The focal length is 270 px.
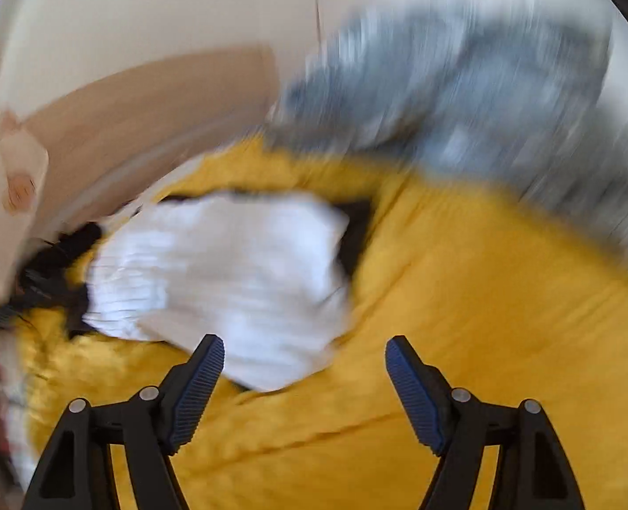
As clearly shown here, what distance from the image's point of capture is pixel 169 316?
0.751 feet

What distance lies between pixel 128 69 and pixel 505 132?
3.177 ft

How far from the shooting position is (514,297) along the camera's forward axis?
23.0 cm

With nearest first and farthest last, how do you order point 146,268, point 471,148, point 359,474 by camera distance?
point 359,474 → point 146,268 → point 471,148

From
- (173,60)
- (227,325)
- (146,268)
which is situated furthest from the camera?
(173,60)

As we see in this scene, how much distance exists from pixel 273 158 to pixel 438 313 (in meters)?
0.476

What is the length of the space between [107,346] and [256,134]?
71.4 cm

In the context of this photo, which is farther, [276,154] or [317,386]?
[276,154]

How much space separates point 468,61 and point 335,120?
206 millimetres

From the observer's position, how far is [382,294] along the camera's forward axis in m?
0.247

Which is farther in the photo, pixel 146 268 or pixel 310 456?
pixel 146 268

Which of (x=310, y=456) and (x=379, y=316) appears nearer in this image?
(x=310, y=456)

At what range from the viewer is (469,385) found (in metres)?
0.169

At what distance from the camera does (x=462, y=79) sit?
0.807ft

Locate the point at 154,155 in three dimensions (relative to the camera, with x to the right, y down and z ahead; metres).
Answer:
(-0.527, -0.341, 0.747)

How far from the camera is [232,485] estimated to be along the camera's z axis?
0.418 feet

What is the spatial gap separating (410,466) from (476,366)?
0.099 m

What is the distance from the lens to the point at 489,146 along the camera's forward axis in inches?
12.12

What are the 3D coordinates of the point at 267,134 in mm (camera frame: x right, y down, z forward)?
(-108, -288, 595)

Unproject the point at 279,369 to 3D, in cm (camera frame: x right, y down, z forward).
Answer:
(-2.7, 8.9, 19.7)

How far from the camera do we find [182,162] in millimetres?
832

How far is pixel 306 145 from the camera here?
538mm

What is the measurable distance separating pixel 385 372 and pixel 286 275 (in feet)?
0.386
